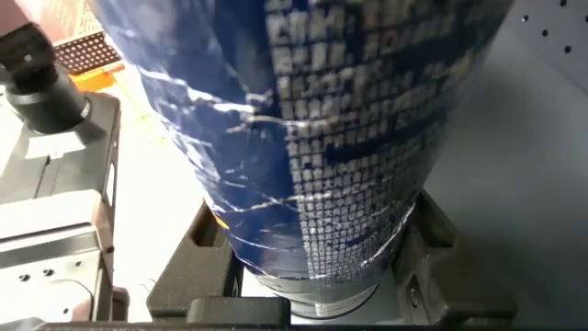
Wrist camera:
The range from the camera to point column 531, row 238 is 192 mm.
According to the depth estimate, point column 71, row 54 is 548 mm from the camera.
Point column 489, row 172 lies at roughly 222 mm from the camera.
